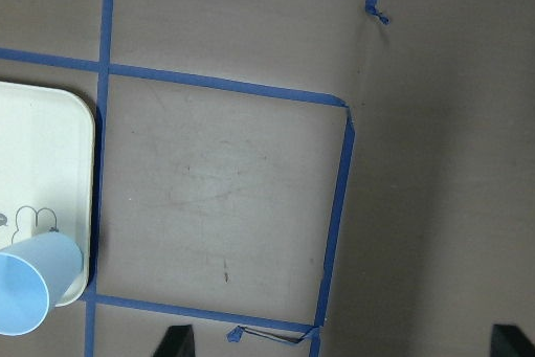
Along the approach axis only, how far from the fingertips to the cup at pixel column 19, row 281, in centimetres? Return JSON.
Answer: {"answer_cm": 30.4}
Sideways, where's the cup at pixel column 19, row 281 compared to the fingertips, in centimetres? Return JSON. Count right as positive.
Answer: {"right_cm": -29.9}
